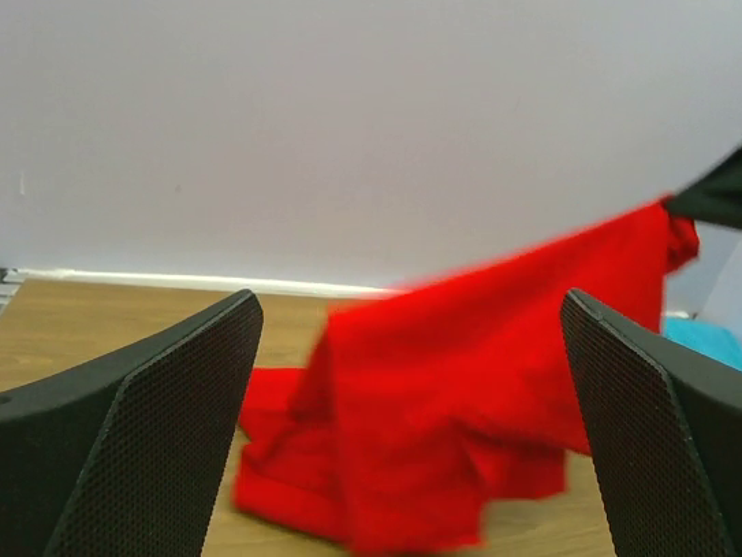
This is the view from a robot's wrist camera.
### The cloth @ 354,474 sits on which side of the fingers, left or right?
Left

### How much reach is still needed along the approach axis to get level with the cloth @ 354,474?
1.9 in

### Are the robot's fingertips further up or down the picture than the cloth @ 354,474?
Up

